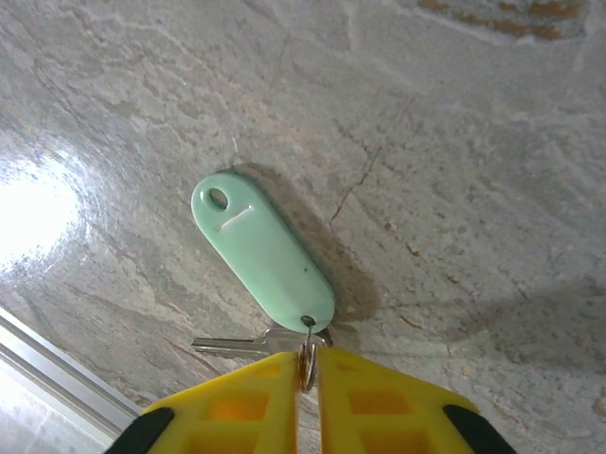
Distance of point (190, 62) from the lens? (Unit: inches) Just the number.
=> 3.1
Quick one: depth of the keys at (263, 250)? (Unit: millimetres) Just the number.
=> 93
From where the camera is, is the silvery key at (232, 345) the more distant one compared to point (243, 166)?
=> Yes
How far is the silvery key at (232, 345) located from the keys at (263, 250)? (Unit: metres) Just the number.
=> 0.044
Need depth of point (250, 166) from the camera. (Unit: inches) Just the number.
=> 3.3
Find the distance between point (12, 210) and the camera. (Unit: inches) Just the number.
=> 5.1
